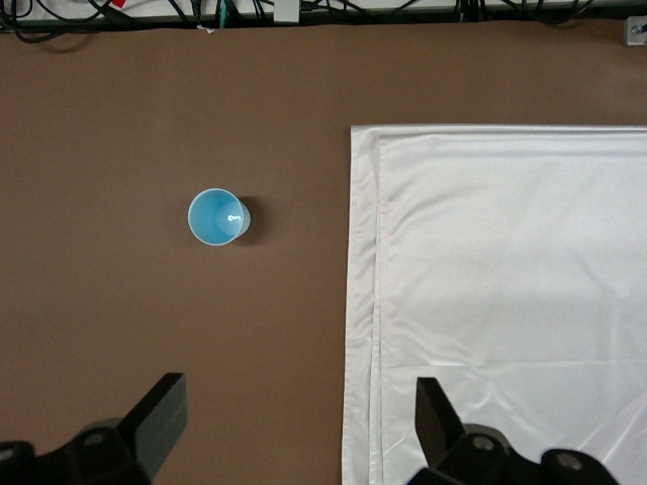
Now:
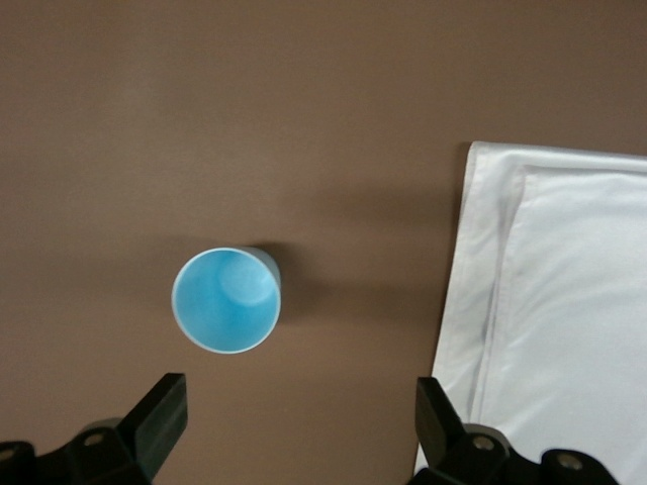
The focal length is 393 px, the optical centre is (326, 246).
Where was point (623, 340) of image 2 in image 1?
[461, 234]
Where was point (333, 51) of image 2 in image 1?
[267, 86]
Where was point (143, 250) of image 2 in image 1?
[171, 208]
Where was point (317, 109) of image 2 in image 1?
[262, 119]
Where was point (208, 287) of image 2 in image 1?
[208, 222]
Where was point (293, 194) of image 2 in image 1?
[253, 167]
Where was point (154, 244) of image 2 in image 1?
[177, 204]
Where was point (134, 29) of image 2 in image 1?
[160, 88]
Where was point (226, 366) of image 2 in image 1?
[223, 274]
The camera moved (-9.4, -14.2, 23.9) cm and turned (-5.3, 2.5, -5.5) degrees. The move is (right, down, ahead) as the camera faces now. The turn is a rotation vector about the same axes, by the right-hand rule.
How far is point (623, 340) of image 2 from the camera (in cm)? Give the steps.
In image 1: (461, 234)
Lens distortion: small
Corrected for the turn = (461, 234) rotated by (5.3, -2.5, 5.5) degrees = (445, 210)
Shift in x = 445 - 623 = -178 px
Pixels from centre = 445 - 326 = 119 px
Depth = (focal length · move right - pixels from centre · move ahead) / shift = (393 · (-9.4) - 119 · 23.9) / (-178) = (-3694.2 - 2844.1) / (-178) = -6538.3 / (-178) = 36.7 cm
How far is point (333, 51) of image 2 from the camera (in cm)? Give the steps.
In image 1: (267, 86)
Lens distortion: small
Corrected for the turn = (267, 86) rotated by (5.3, -2.5, 5.5) degrees = (265, 34)
Shift in x = 265 - 333 = -68 px
Pixels from centre = 265 - 326 = -61 px
Depth = (focal length · move right - pixels from centre · move ahead) / shift = (393 · (-9.4) - (-61) · 23.9) / (-68) = (-3694.2 - (-1457.9)) / (-68) = -2236.3 / (-68) = 32.9 cm
